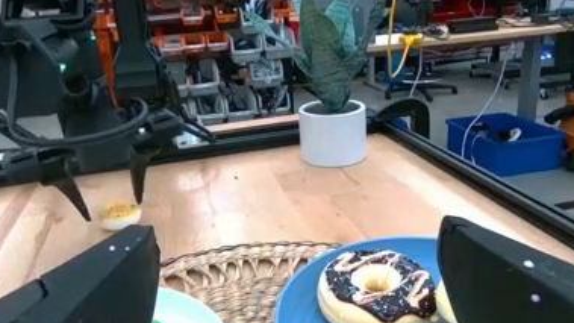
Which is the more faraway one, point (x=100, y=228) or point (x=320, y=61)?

point (x=320, y=61)

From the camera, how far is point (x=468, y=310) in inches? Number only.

3.8

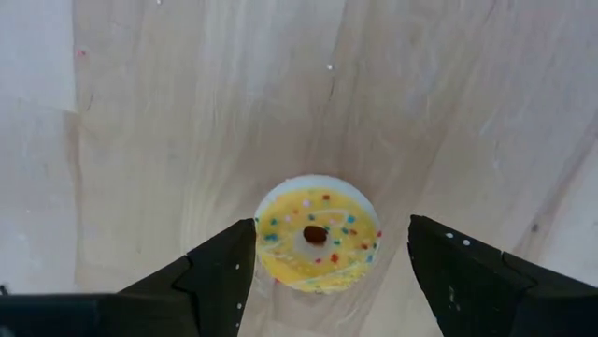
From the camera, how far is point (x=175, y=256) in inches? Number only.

5.8

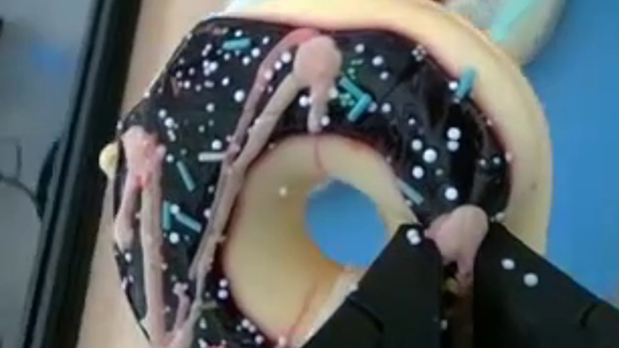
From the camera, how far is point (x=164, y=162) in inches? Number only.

4.8

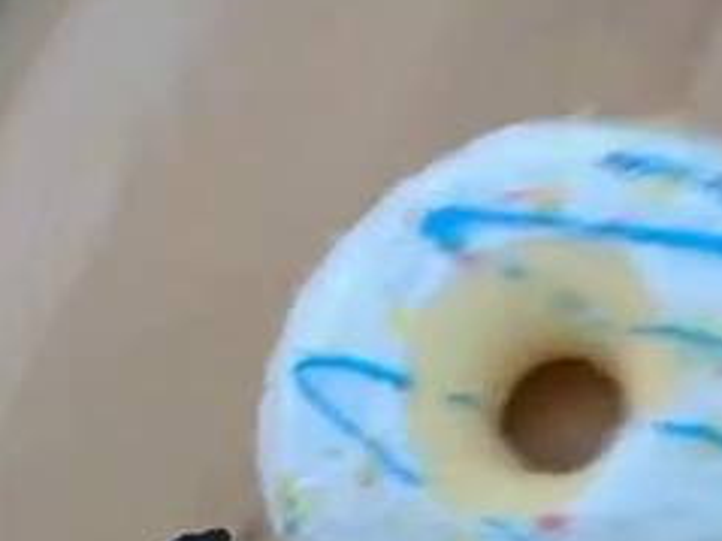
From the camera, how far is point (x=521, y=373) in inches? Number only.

5.2

